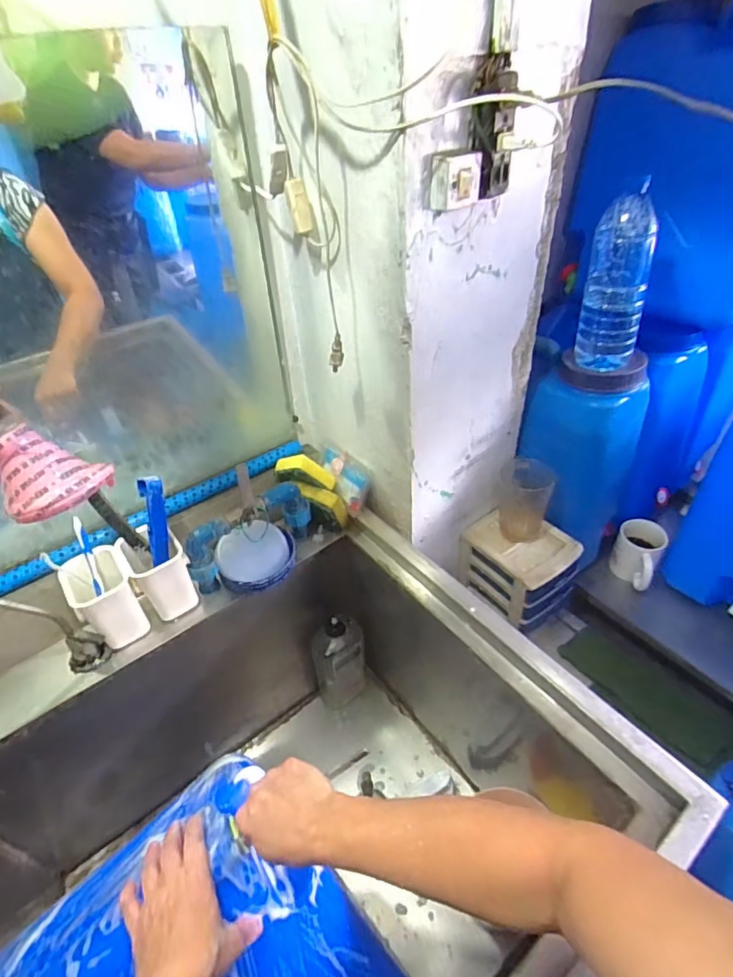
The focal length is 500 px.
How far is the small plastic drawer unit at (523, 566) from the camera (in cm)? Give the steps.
Edges: (467, 528), (565, 598)
True span: about 21.8 cm
Span in the image = sqrt((565 - 467)^2 + (598 - 528)^2) = 120 px
Distance from the camera = focal length * true span / span in the image = 500 * 21.8 / 120 = 90.8 cm
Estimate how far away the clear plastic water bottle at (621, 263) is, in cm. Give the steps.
Edges: (648, 177), (609, 371)
True span: about 28.0 cm
Span in the image = sqrt((648 - 609)^2 + (371 - 177)^2) = 198 px
Distance from the camera = focal length * true span / span in the image = 500 * 28.0 / 198 = 70.7 cm
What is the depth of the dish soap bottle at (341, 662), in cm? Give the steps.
Edges: (332, 616), (341, 708)
True span: about 17.3 cm
Span in the image = sqrt((341 - 332)^2 + (708 - 616)^2) = 92 px
Distance from the camera = focal length * true span / span in the image = 500 * 17.3 / 92 = 94.0 cm
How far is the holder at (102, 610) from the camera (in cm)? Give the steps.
Edges: (82, 554), (120, 650)
True span: about 13.9 cm
Span in the image = sqrt((120 - 82)^2 + (650 - 554)^2) = 103 px
Distance from the camera = focal length * true span / span in the image = 500 * 13.9 / 103 = 67.5 cm
